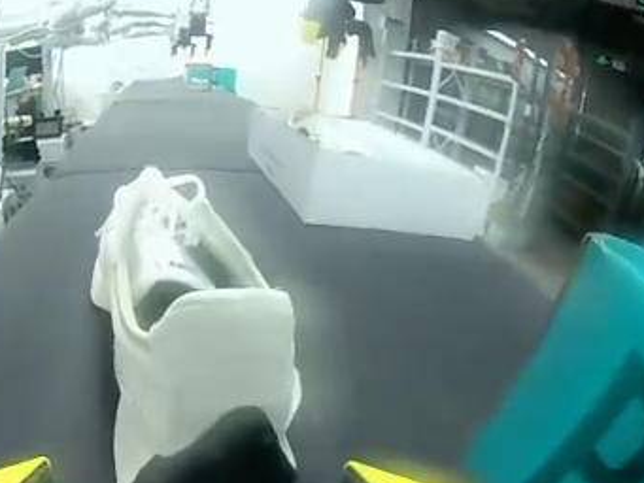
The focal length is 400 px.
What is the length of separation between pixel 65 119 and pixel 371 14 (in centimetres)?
383.6

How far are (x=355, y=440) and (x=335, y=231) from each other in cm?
31.5

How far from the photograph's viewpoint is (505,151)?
125.76 inches

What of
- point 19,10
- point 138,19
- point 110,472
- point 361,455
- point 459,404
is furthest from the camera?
point 138,19

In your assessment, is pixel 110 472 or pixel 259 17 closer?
pixel 110 472

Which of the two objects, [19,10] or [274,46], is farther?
[274,46]

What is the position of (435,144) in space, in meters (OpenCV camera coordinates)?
(1.317, -1.113, 4.311)

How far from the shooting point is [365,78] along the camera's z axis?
16.131 feet

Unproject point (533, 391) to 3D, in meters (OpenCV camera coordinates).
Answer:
(0.121, 0.070, 0.185)

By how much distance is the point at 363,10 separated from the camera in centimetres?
454.1

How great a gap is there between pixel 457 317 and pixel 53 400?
0.354 meters

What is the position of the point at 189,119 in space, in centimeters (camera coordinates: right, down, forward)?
(-37.6, -38.4, 113.8)

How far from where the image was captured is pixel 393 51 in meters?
4.747

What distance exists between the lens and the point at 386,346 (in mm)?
309

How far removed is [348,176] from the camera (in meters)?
0.496

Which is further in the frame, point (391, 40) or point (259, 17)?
point (391, 40)

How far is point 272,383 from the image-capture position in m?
0.147

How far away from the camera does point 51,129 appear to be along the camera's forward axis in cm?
272.2

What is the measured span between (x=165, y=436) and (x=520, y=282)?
0.517 m

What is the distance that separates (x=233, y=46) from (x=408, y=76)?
2115 mm

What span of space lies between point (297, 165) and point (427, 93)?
423.6cm

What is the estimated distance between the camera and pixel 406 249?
0.504 metres

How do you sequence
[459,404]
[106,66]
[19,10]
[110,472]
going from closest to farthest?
[110,472], [459,404], [19,10], [106,66]
